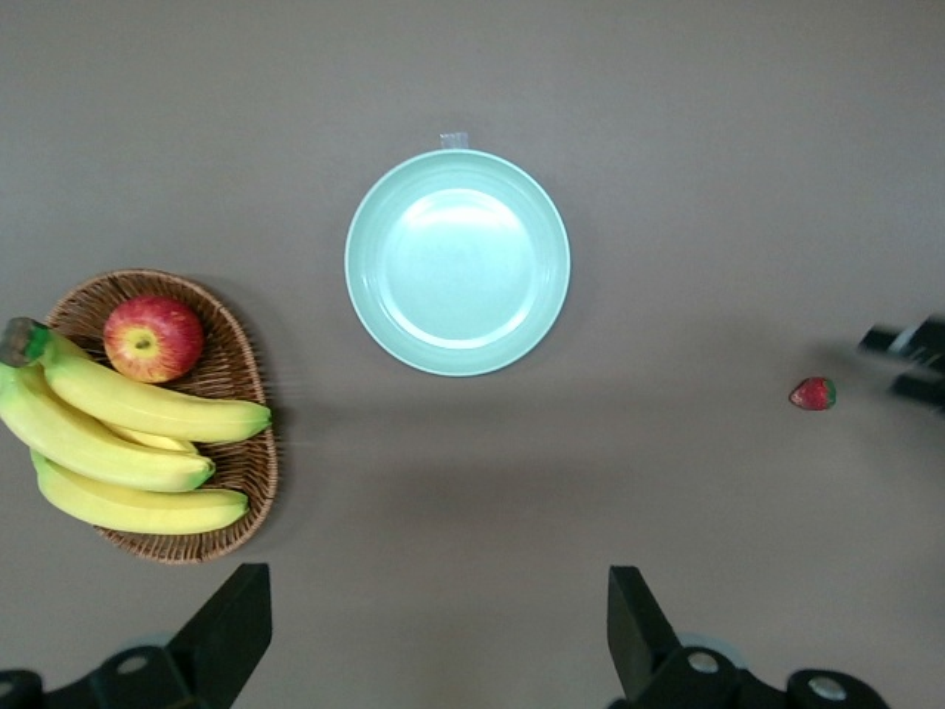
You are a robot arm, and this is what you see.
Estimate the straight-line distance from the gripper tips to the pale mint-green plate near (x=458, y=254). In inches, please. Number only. 15.3
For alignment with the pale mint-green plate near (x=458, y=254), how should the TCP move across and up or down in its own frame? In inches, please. 0.3 to the left, 5.0 up
